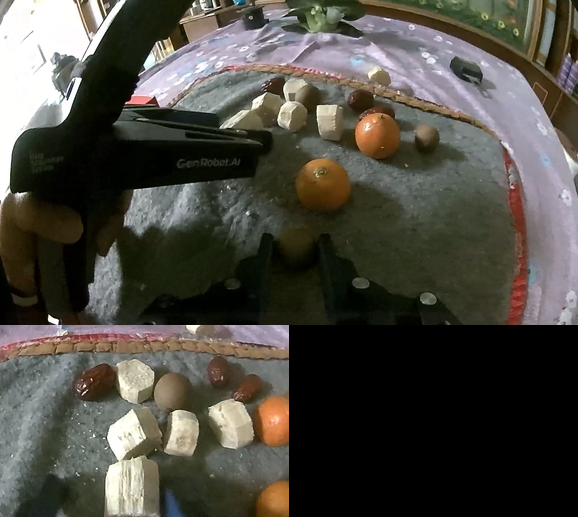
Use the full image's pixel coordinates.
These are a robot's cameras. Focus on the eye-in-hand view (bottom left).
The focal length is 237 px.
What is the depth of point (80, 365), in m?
0.168
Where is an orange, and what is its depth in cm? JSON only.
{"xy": [276, 420], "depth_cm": 12.0}
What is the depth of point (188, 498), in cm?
12.1
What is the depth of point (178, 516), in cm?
9.0
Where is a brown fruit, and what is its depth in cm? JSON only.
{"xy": [171, 392], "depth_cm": 13.6}
